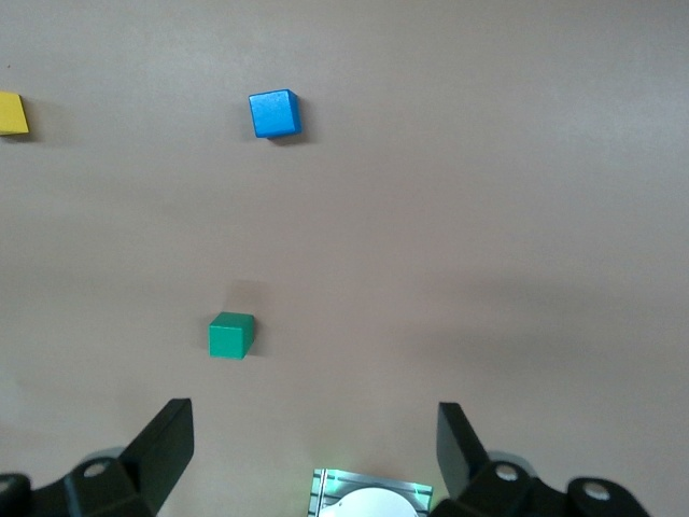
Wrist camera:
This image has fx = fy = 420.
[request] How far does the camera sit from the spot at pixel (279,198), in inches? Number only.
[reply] 22.5
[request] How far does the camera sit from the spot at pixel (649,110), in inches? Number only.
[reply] 20.1
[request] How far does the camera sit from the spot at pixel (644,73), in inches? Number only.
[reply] 19.7
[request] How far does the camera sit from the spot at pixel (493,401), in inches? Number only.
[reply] 24.8
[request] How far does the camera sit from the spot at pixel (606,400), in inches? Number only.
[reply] 24.3
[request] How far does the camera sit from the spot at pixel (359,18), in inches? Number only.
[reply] 19.9
